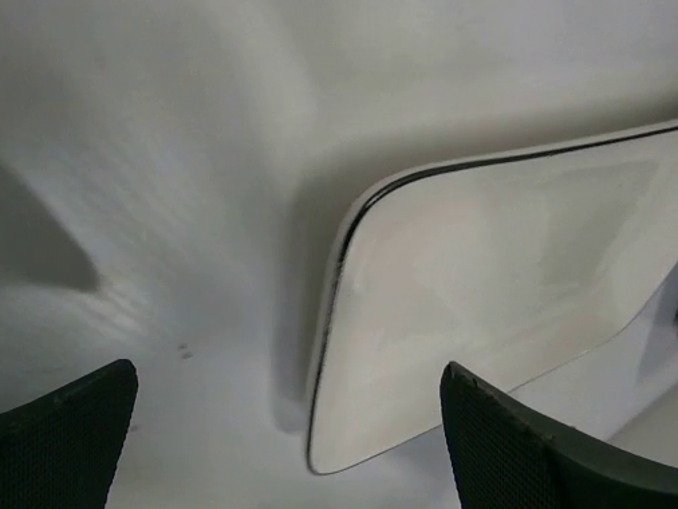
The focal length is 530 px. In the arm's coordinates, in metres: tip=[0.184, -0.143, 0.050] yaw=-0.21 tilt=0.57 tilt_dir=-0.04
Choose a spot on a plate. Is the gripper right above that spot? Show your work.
Plate: pixel (493, 291)
Spot straight below the gripper: (220, 284)
Error right in the picture ≈ 0.145 m
Error up in the picture ≈ -0.070 m
Picture right, in the arm's axes = (cos(yaw), sin(yaw)) = (cos(-0.21), sin(-0.21)) = (0.978, -0.208)
Picture up, in the arm's axes = (-sin(yaw), cos(yaw)) = (0.208, 0.978)
Move = error right * picture right + error up * picture up = 0.145 * (0.978, -0.208) + (-0.070) * (0.208, 0.978) = (0.127, -0.099) m
Target = tip + move = (0.184, -0.143) + (0.127, -0.099) = (0.311, -0.242) m
Distance to move = sqrt(0.127^2 + (-0.099)^2) = 0.161 m
Lined up (within 0.02 m)? 0.161 >= 0.02, so no
